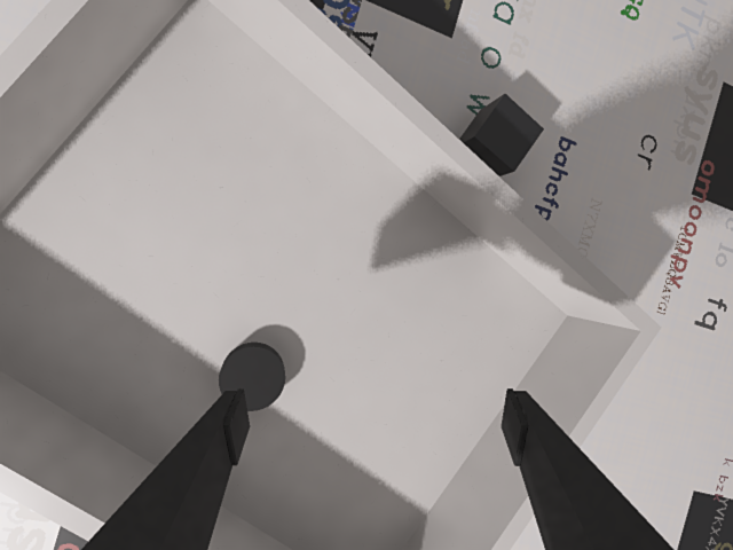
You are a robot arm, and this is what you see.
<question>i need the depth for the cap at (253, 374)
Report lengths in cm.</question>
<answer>19.9 centimeters.</answer>
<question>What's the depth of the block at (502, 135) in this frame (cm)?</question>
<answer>20.7 centimeters.</answer>
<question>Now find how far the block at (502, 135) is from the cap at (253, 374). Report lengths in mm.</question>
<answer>156 millimeters.</answer>
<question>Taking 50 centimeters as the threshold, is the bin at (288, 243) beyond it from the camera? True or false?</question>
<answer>False.</answer>
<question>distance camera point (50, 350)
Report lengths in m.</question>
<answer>0.192 meters.</answer>
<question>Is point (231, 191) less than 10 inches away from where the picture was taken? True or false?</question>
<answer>True.</answer>
